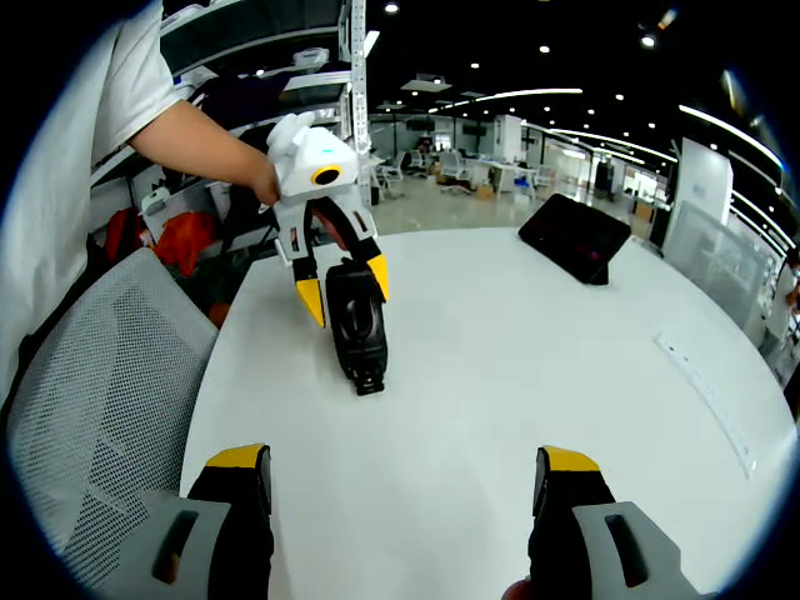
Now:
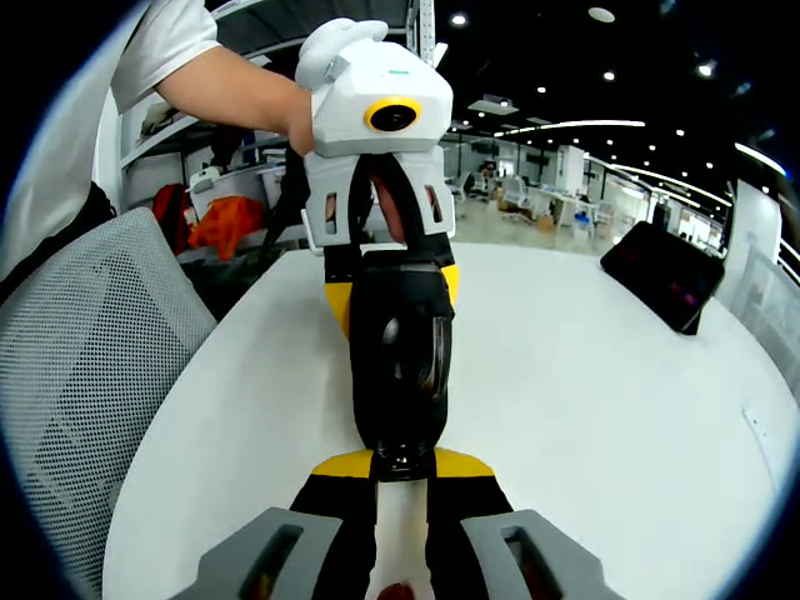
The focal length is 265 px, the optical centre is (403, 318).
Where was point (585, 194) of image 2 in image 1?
[524, 160]
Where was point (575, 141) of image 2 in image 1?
[511, 110]
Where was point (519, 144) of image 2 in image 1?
[454, 117]
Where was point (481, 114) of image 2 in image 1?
[415, 93]
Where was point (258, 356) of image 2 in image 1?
[259, 345]
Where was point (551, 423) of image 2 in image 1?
[461, 354]
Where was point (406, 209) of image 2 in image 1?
[343, 229]
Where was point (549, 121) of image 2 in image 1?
[484, 94]
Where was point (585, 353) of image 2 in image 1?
[491, 307]
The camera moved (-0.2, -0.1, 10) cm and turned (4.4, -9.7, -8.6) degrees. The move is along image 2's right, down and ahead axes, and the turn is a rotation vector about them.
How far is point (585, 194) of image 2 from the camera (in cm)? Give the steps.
Match in image 1: (524, 160)
Lens distortion: too large to triangulate
Depth by eye ≈ 386.1 cm
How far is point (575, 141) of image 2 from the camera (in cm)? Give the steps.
Match in image 1: (511, 110)
Lens distortion: too large to triangulate
Depth by eye ≈ 360.7 cm
